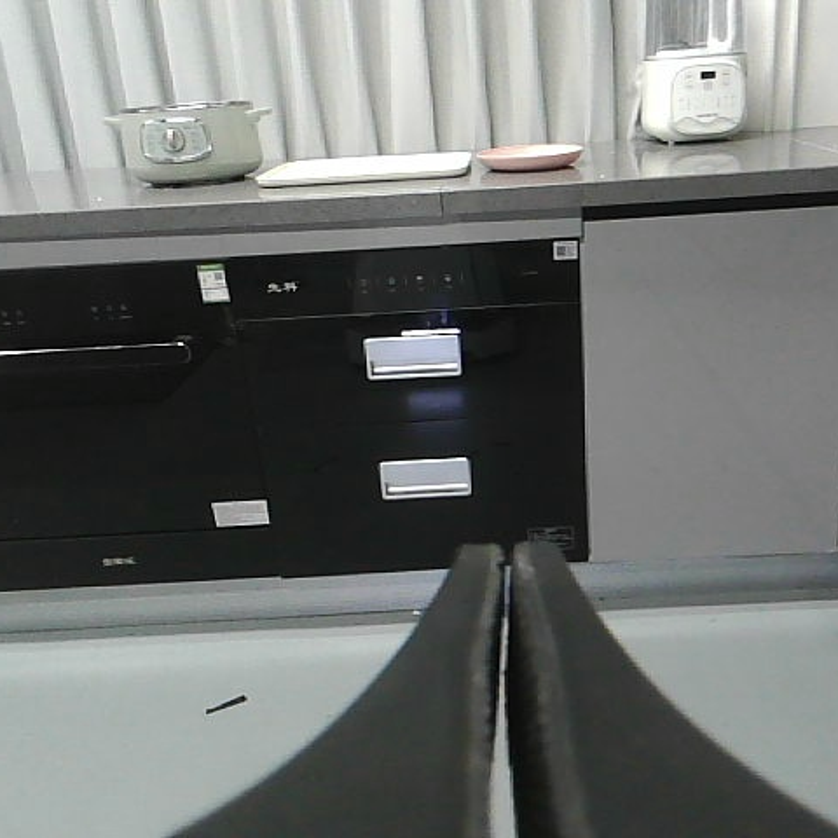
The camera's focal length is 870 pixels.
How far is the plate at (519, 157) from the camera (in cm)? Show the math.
Physical size ≈ 17.9 cm
Opposite edges: (479, 157), (578, 157)
Size in pixels = 578 − 479 = 99 px
Depth = focal length × physical size ÷ size in pixels = 870 × 17.9 ÷ 99 = 157.3 cm
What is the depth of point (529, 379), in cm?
152.6
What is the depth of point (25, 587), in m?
1.682
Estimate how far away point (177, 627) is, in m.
1.725
